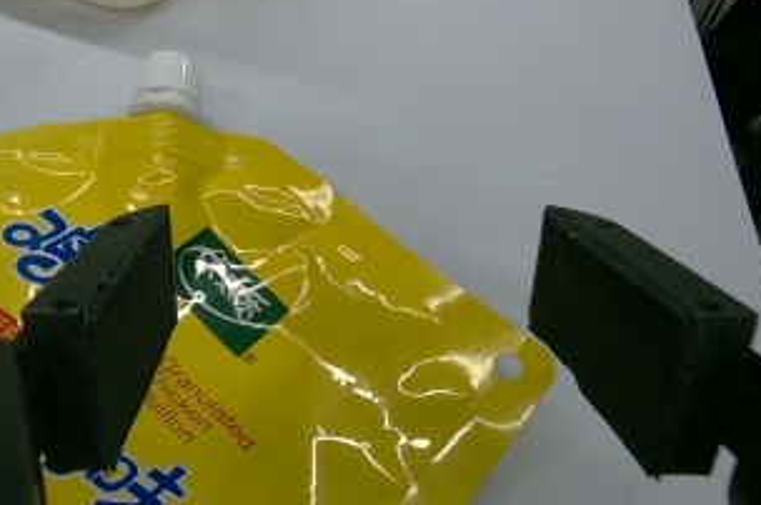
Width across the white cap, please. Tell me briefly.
The white cap: about 1.8 cm.
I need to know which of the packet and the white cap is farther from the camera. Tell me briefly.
The white cap is the farther one.
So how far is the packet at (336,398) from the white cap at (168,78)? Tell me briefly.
Roughly 10.2 cm in a straight line.
